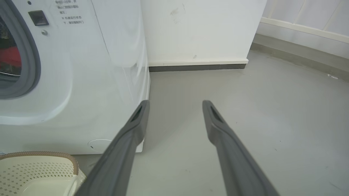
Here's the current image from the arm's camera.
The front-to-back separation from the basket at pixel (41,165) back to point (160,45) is 43.4 cm.
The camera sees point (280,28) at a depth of 120.8 cm.
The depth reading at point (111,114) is 34.4 cm.
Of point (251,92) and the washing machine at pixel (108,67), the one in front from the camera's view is the washing machine at pixel (108,67).
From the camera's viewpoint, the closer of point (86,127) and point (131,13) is point (86,127).
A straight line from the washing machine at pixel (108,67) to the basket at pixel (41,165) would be 43.6 cm long.
